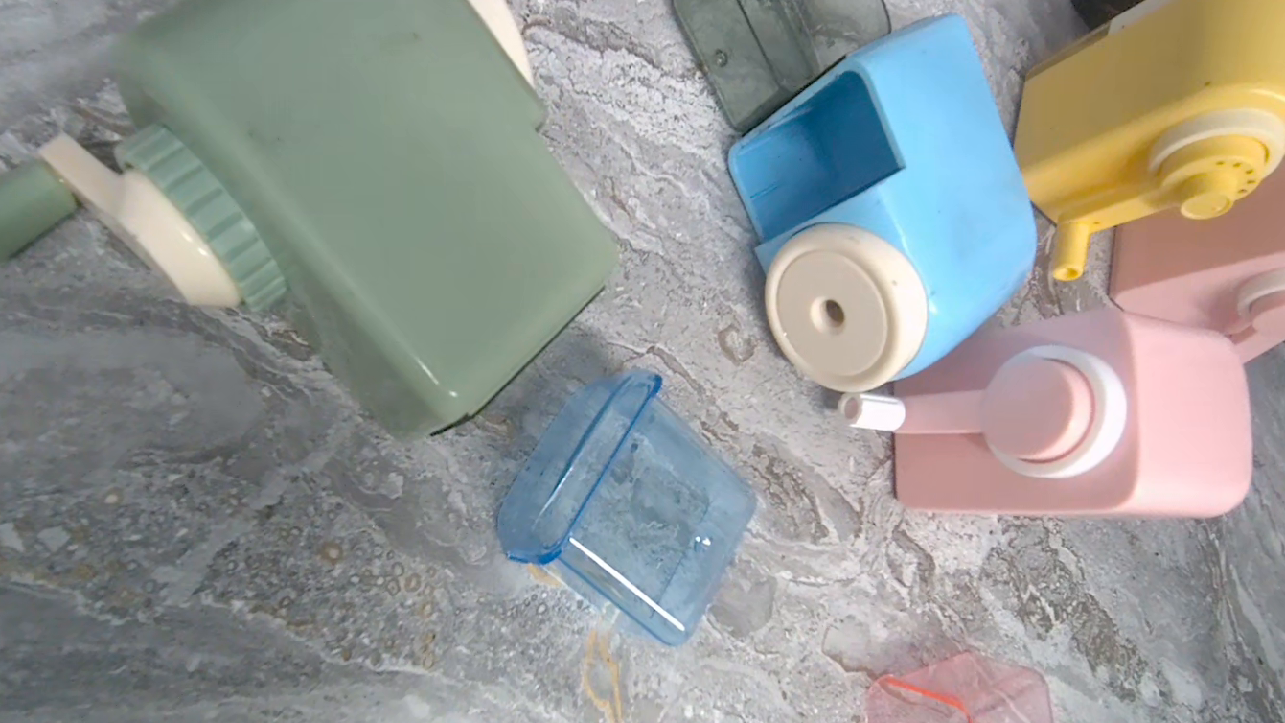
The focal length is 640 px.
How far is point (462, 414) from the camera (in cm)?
11.7
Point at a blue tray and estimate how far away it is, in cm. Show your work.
Pixel: (630, 507)
Opposite edges: (581, 594), (682, 420)
Size in the image = √((682 − 581)² + (594 − 420)²) = 201 px
Actual size ≈ 5.0 cm
Distance = focal length × actual size / size in the image = 640 × 5.0 / 201 = 15.9 cm
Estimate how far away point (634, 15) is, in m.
0.204
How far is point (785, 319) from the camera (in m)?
0.203
